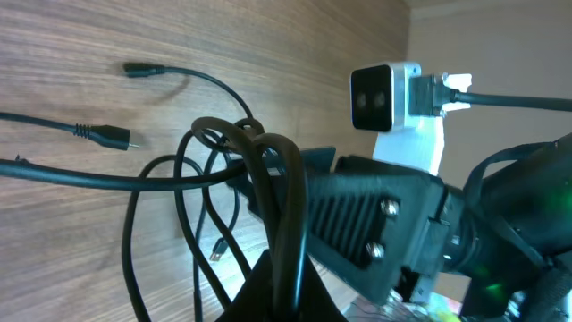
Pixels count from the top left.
> How much farther into the scene does pixel (353, 67) lie than pixel (462, 201) in inches? No need to be exact. Just the number.
17
> Given pixel (110, 99) and pixel (512, 137), return the one farther from the camera.
pixel (512, 137)
> What depth does the camera see pixel (54, 136) at in inches? No need to be exact. Just the number.
10
> please estimate depth for pixel (228, 222)
Give it in inches. No need to be exact. Just the number.
16
> What depth would a depth sensor at the camera report for pixel (210, 170) in inches? No need to be exact. Just the number.
15
> Work out how far pixel (353, 67) is from pixel (210, 170). Give it in inches. No need to be exact. Just the number.
15
